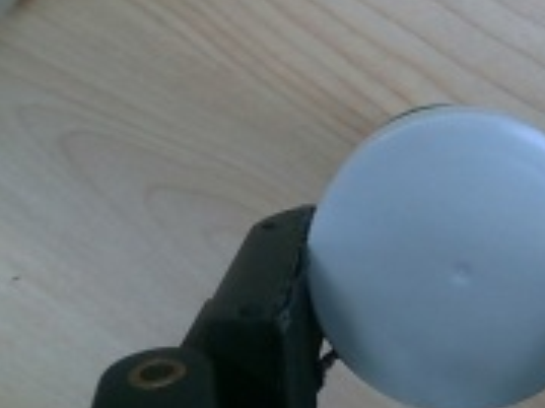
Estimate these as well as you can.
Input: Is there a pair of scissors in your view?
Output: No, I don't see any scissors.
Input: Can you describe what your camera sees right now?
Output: A smooth, round, pale bluish-white object fills much of the right side of the view, beside a black part with a brass-coloured ring at the lower left. Behind them is a light wooden surface with visible grain. The image is somewhat blurry.
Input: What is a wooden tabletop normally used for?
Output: Putting things on or working at.
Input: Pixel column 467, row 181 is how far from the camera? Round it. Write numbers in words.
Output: Eight centimetres.
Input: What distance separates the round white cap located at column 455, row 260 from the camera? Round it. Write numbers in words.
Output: Eight centimetres.
